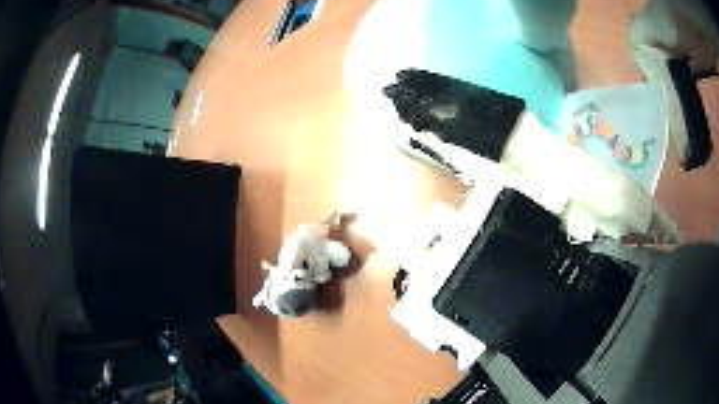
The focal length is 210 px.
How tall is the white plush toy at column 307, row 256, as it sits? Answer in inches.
2.4
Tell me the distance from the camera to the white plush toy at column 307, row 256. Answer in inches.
6.2
